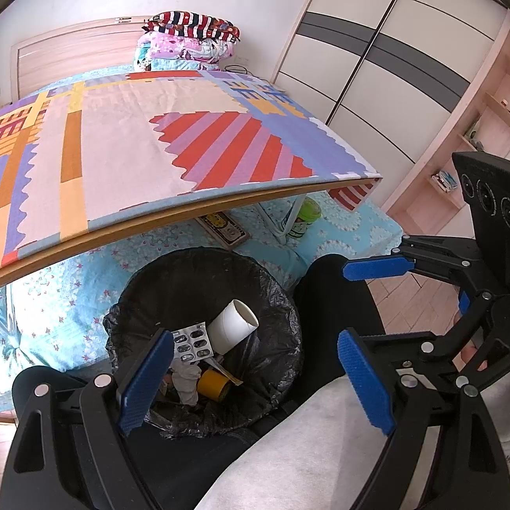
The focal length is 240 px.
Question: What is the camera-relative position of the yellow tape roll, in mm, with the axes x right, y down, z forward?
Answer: (-69, 183, 342)

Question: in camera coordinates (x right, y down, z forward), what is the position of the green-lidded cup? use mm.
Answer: (110, -115, 560)

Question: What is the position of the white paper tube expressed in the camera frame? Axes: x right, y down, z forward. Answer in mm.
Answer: (-37, 89, 362)

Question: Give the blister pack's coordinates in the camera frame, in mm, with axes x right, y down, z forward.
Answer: (-107, 128, 371)

